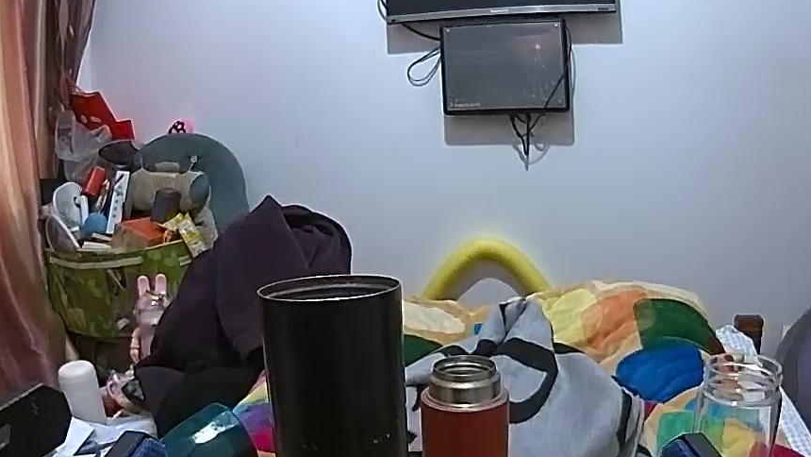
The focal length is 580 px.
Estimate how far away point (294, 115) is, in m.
2.012
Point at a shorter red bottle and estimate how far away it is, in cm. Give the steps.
Location: (466, 423)
Edge pixels: (422, 448), (507, 449)
Size in the image = sqrt((507 - 422)**2 + (449 - 448)**2) = 85 px
Real size ~ 5.8 cm
Distance = focal length * real size / size in the image = 580 * 5.8 / 85 = 39.6 cm
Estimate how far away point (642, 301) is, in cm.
102.6
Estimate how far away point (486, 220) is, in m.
1.928
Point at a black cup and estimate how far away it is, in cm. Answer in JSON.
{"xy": [335, 367], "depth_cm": 23.4}
